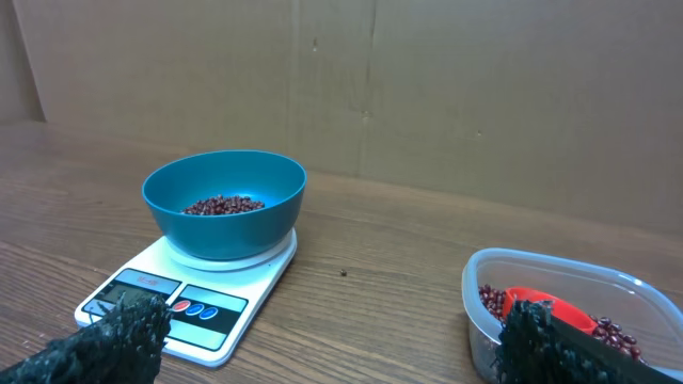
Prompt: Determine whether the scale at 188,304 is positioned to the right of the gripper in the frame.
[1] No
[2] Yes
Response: 1

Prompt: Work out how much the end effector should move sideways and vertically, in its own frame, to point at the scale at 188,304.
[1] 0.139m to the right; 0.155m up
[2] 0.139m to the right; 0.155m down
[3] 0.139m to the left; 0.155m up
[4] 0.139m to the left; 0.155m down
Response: 4

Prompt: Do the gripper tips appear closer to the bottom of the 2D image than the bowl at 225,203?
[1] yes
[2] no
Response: 1

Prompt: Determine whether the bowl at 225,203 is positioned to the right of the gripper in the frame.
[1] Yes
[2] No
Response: 2

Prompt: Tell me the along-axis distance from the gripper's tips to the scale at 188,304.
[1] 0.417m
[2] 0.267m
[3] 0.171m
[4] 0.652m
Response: 3

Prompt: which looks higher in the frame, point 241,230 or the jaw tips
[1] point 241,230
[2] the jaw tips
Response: 1

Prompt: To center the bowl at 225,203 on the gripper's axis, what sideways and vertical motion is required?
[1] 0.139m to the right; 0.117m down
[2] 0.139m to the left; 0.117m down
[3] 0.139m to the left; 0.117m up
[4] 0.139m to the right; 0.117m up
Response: 2

